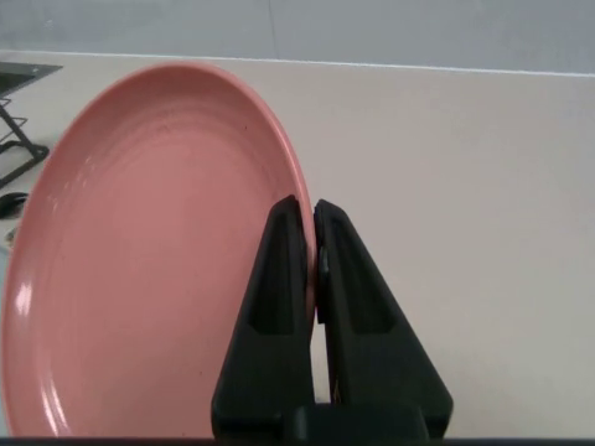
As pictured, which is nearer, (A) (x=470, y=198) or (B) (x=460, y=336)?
(B) (x=460, y=336)

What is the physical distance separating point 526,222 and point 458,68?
0.364m

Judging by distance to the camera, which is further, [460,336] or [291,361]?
[460,336]

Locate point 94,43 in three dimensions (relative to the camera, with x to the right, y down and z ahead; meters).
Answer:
(-0.529, -0.467, 1.016)

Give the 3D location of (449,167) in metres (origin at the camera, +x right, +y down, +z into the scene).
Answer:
(0.164, -0.060, 0.445)

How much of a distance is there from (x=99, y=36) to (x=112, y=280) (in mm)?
1048

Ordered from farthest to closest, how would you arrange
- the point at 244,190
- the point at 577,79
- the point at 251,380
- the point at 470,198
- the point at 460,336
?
the point at 577,79, the point at 470,198, the point at 460,336, the point at 244,190, the point at 251,380

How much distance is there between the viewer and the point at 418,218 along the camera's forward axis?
0.395m

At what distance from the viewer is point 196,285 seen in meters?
0.151

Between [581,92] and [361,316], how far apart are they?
22.95 inches

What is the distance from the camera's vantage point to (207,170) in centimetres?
15.5

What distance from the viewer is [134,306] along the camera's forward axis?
0.535 feet

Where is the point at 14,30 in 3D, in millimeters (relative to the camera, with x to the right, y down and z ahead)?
(-825, -562, 1120)

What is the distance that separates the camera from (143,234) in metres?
0.167

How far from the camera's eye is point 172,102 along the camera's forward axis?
163mm

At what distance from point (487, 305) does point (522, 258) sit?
60 mm

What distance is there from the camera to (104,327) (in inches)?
6.58

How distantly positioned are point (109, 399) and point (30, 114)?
0.823 meters

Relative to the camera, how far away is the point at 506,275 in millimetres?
334

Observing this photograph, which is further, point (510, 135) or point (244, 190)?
point (510, 135)

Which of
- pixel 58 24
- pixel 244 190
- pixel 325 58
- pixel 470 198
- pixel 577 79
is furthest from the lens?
pixel 58 24

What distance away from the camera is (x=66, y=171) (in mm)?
182
